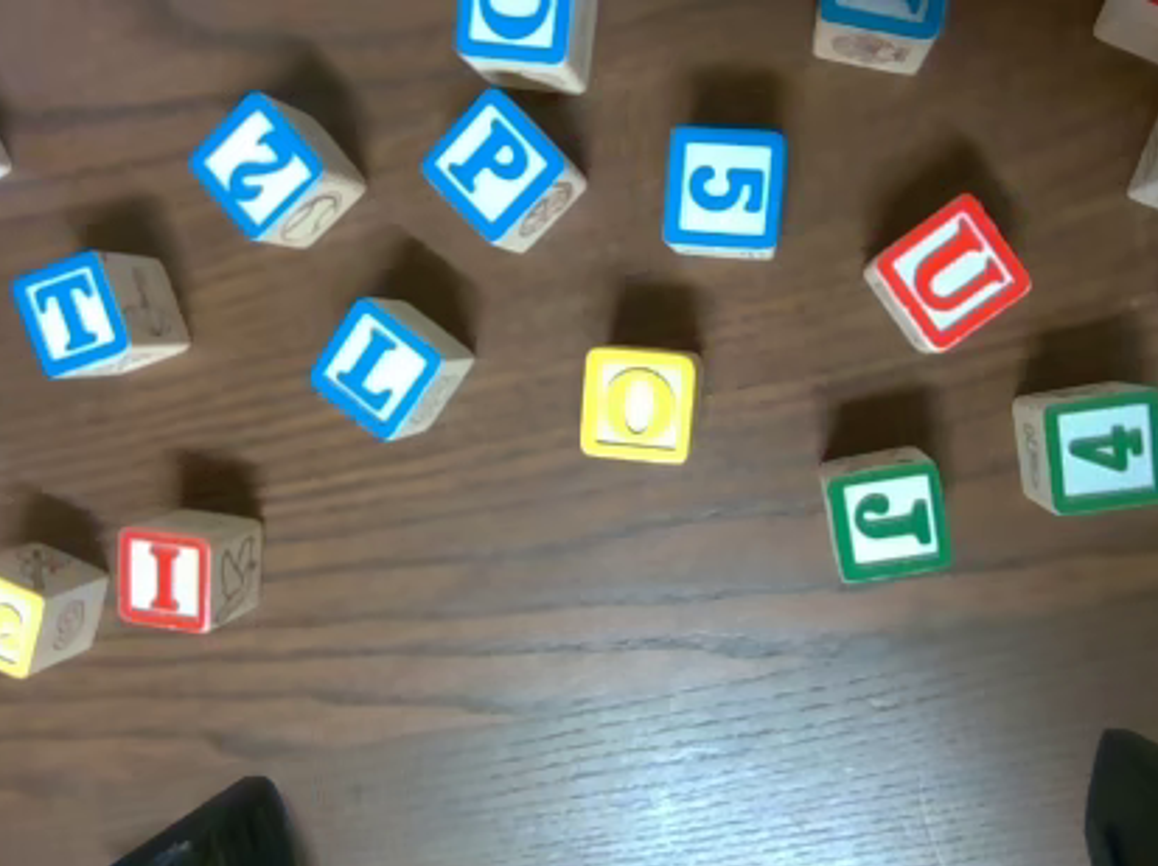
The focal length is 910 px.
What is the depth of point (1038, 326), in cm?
26.3
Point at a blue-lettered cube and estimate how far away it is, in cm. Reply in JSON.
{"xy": [93, 304], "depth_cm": 26.3}
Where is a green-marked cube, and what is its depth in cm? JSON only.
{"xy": [1092, 430], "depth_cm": 23.7}
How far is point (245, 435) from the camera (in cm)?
29.7
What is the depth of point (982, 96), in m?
0.254
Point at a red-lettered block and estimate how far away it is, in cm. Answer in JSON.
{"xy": [946, 278], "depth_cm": 23.5}
